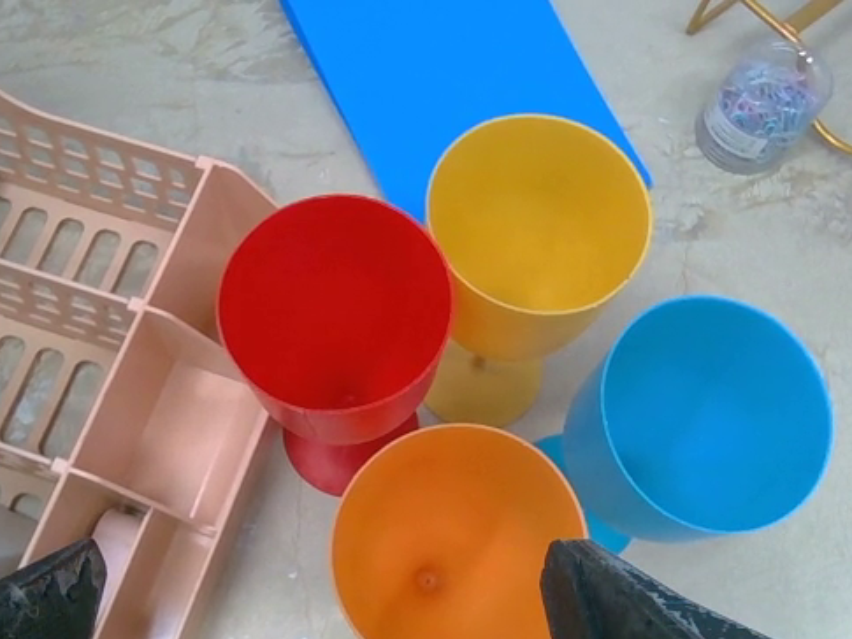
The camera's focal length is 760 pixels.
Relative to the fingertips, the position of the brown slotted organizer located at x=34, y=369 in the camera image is higher.
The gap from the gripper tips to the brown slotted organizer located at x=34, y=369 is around 0.337 m.
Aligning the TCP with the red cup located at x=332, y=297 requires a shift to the left.
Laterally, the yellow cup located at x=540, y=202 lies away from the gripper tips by 0.078 m to the right.
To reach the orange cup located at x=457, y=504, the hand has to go right.
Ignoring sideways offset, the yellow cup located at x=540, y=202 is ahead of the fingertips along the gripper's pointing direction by 0.211 m.
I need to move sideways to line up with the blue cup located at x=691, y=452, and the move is 0.143 m to the right.
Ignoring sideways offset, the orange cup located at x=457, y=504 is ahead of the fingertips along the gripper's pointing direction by 0.105 m.
